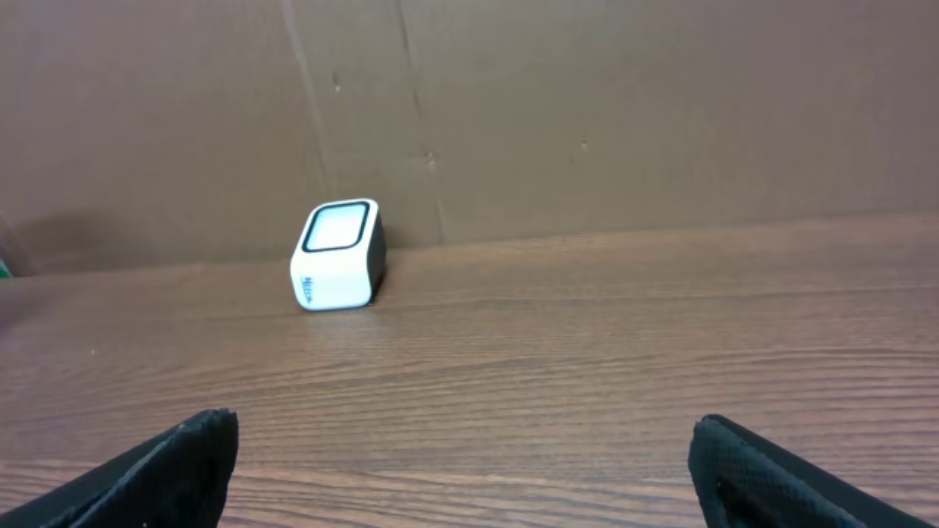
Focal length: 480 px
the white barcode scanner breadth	0.11 m
